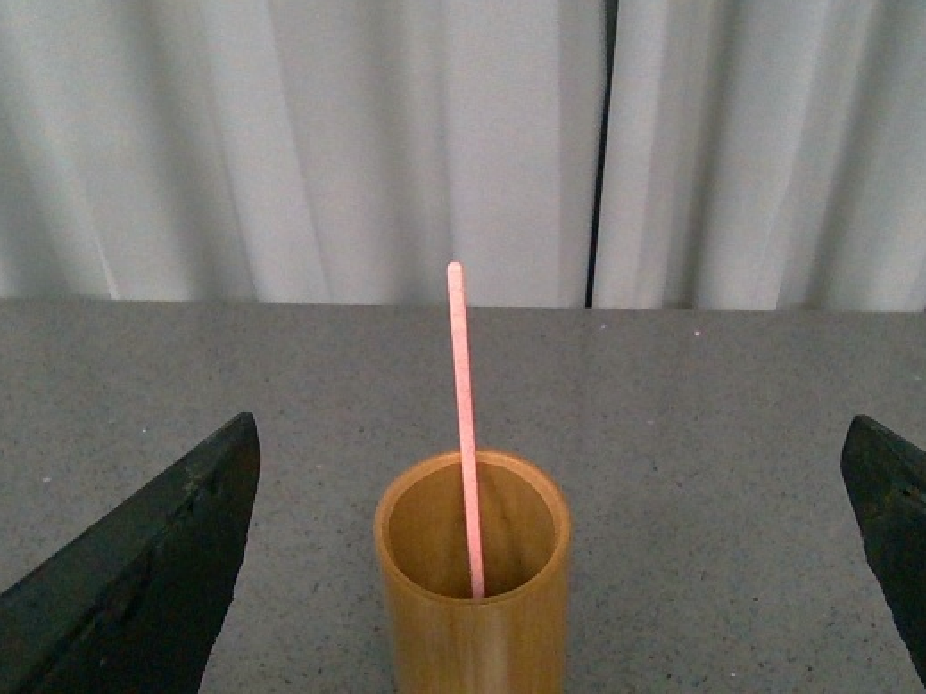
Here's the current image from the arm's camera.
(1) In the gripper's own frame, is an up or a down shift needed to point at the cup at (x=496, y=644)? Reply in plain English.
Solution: Move the gripper down.
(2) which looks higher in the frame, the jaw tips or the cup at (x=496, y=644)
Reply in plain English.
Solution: The jaw tips are higher in the frame.
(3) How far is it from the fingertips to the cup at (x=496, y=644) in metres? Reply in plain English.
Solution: It measures 0.199 m.
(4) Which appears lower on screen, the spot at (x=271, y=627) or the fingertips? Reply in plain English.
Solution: In the photo, the spot at (x=271, y=627) appears lower than the fingertips.
